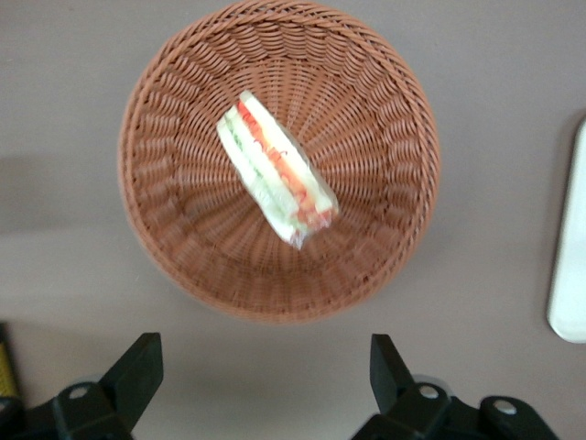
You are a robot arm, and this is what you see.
How far does the hand need to go straight ahead to be even with the basket weave @ 322,71 in centimetres?
20.9 cm
How far apart sideways are the gripper tips and the basket weave @ 322,71, and in what direction in centimetres?
right 4.0 cm
How much do I need to move up or down, in my own frame, to center the gripper on the basket weave @ 322,71 in centimetres?
up 16.9 cm
